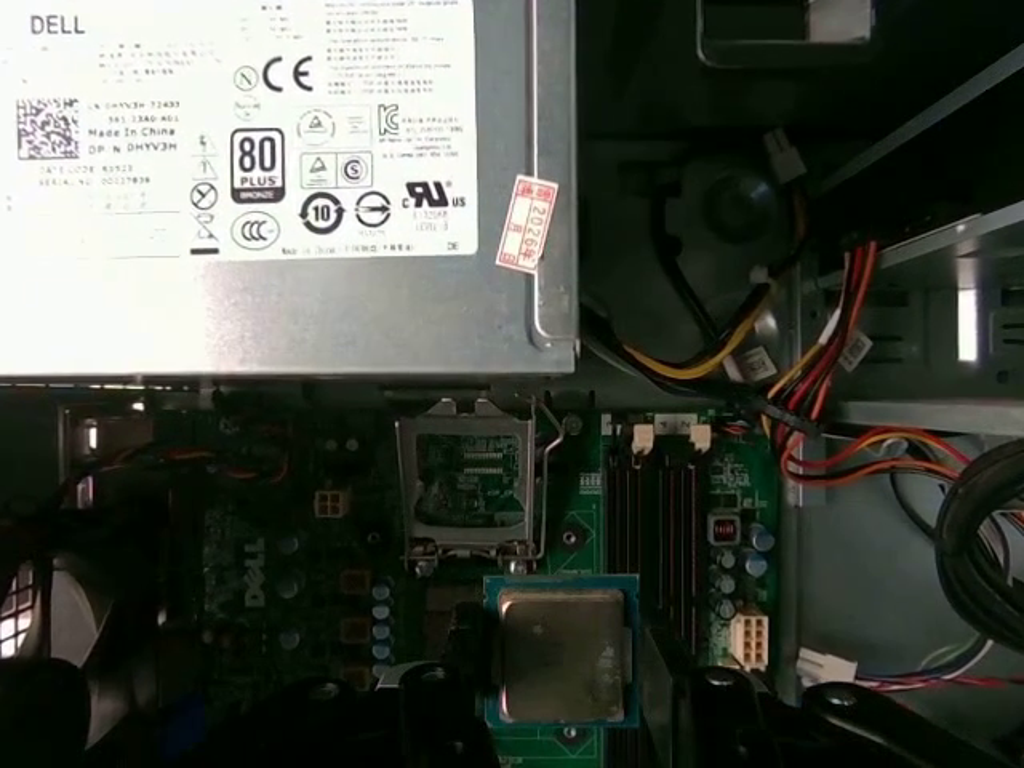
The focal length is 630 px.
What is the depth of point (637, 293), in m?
0.256
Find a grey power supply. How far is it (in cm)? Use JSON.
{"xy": [274, 192], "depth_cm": 10.2}
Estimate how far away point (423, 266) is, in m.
0.102
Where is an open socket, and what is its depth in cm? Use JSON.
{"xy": [466, 482], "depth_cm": 24.4}
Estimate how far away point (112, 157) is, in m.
0.101
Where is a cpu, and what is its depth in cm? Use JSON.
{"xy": [560, 653], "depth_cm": 15.4}
